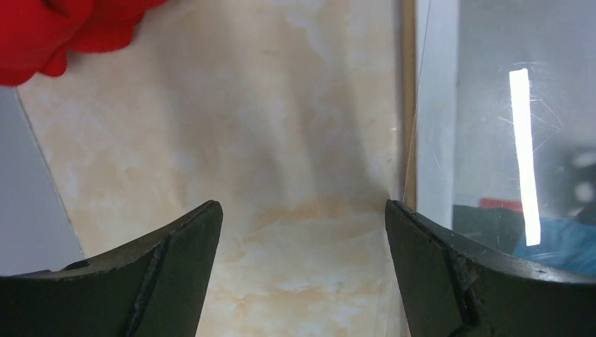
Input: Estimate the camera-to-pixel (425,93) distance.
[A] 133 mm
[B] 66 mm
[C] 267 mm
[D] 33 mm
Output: A
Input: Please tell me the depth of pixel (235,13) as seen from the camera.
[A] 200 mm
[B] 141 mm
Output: B
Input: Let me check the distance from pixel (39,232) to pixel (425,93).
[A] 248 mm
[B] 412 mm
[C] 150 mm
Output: A
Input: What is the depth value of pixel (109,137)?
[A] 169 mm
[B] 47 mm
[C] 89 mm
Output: A
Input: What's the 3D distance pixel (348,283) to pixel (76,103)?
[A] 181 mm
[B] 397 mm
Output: A
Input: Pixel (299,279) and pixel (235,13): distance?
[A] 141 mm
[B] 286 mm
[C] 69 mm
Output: A
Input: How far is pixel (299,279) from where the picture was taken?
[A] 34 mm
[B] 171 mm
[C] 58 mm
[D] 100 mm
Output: B
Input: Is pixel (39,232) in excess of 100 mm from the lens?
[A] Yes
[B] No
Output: A
